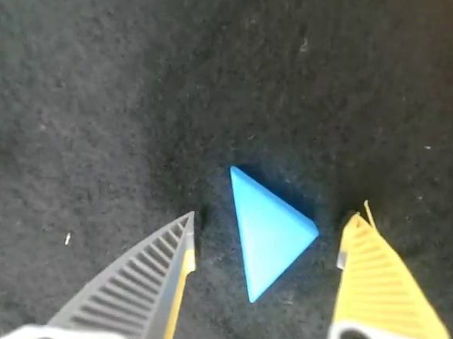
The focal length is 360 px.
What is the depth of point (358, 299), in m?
0.088
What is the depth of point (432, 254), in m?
0.120
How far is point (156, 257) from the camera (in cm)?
10.3
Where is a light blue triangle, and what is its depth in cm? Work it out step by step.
Position in the image: (269, 235)
Opposite edges: (238, 234), (314, 223)
Size in pixels = √((314 − 238)² + (234 − 223)²) = 77 px
Physical size ≈ 2.4 cm
Depth = focal length × physical size / size in pixels = 360 × 2.4 / 77 = 11.2 cm
